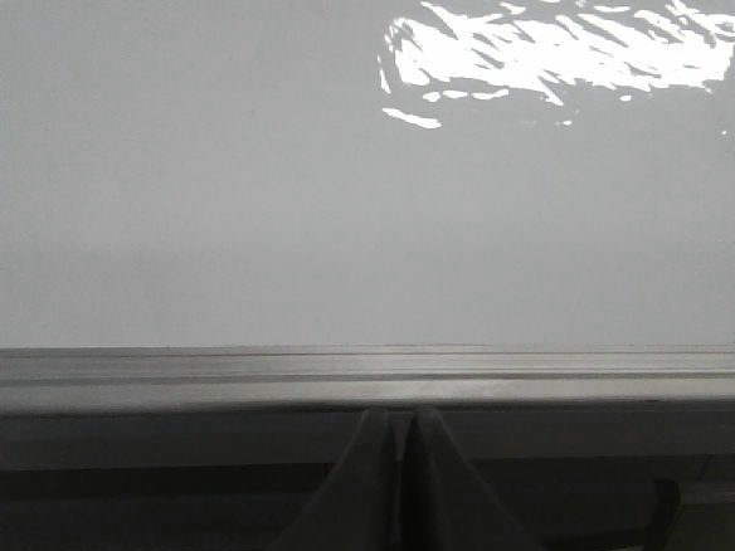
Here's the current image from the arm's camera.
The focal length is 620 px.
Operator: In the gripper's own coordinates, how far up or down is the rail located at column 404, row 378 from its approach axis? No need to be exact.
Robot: In gripper coordinates, the vertical correction needed to align with the rail located at column 404, row 378 is 1 inch down.
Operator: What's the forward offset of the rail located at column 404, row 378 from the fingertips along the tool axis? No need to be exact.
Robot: Along where the gripper points, the separation between its tips and the rail located at column 404, row 378 is 3 inches.
